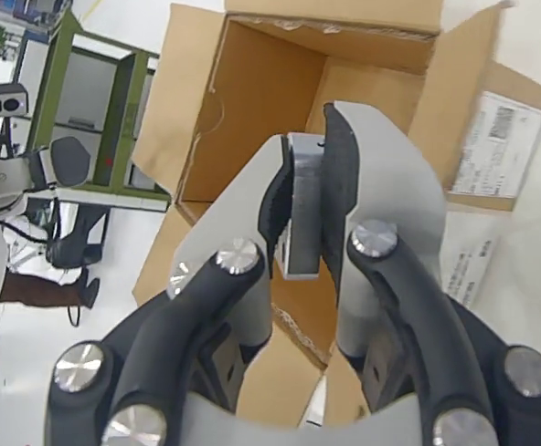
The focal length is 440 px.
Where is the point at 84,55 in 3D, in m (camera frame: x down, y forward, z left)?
(-0.732, 1.901, 0.828)

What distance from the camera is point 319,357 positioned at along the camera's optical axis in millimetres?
326

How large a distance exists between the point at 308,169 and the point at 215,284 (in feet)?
0.158

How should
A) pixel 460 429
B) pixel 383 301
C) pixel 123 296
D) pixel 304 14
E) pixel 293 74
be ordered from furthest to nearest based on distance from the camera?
pixel 123 296
pixel 293 74
pixel 304 14
pixel 383 301
pixel 460 429

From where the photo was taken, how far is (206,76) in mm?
492

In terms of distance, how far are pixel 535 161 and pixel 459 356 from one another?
33.7cm

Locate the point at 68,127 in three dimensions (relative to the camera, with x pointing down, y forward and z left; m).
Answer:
(-0.418, 1.953, 0.889)

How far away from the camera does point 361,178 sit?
0.316 ft

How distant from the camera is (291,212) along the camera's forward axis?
0.405 ft

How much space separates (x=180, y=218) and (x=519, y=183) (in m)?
0.355

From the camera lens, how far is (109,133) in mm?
1974

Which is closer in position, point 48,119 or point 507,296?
point 507,296

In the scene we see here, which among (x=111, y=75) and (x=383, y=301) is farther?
(x=111, y=75)

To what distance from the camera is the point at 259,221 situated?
0.327 feet

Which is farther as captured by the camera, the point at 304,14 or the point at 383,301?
the point at 304,14

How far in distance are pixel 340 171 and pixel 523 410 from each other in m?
0.063

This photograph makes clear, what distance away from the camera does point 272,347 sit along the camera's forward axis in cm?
35.0

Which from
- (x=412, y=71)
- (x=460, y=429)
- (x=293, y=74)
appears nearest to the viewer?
(x=460, y=429)

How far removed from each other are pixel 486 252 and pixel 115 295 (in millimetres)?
2913

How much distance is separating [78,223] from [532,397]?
128.09 inches

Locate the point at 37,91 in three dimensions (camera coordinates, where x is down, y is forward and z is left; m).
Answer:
(-0.534, 1.808, 0.962)

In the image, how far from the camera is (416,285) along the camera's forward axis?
78 mm

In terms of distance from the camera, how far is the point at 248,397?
0.360 metres
